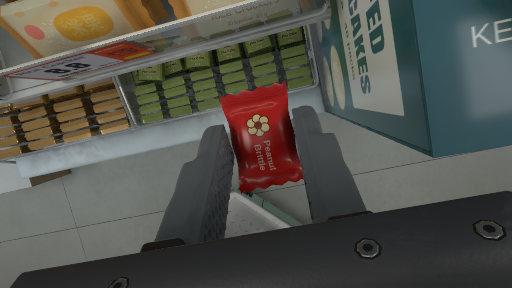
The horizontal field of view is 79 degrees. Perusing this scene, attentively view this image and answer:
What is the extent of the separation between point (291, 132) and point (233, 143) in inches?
1.12

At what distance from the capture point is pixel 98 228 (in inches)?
51.47

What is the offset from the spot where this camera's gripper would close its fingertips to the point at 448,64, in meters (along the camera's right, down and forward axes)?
(0.116, -0.044, 0.038)

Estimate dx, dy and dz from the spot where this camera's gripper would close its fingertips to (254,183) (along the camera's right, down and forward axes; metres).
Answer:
(-0.004, 0.025, 0.002)

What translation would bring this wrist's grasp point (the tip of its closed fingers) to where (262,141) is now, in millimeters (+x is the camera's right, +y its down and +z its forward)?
(0, 4, -7)

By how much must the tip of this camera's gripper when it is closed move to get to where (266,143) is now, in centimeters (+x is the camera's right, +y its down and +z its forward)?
(0.2, 0.5, -0.8)

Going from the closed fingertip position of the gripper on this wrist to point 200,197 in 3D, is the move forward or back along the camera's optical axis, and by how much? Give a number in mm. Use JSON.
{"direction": "back", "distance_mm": 48}

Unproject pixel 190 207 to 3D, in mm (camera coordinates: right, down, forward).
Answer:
(-21, 20, 100)

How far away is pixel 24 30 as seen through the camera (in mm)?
372

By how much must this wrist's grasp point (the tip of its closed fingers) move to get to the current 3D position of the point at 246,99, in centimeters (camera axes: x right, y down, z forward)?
(-0.7, -1.6, -0.2)

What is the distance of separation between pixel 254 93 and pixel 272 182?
0.045 m

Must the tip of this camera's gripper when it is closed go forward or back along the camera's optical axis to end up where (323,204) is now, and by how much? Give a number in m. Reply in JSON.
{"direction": "back", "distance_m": 0.066}

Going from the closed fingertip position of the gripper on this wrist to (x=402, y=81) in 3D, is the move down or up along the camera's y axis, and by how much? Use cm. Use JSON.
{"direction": "up", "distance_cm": 4.1}

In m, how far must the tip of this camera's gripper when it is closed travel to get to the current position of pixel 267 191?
1.065

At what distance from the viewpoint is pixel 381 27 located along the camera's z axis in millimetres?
253

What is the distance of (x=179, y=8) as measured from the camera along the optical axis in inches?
15.33

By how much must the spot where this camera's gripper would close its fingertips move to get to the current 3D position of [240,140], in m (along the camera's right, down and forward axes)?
(-0.010, 0.004, -0.006)

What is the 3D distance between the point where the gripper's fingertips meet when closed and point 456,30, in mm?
139

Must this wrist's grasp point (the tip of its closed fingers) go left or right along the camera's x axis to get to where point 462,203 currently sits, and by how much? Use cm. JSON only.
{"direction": "right", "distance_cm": 3.7}

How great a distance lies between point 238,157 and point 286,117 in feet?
0.099
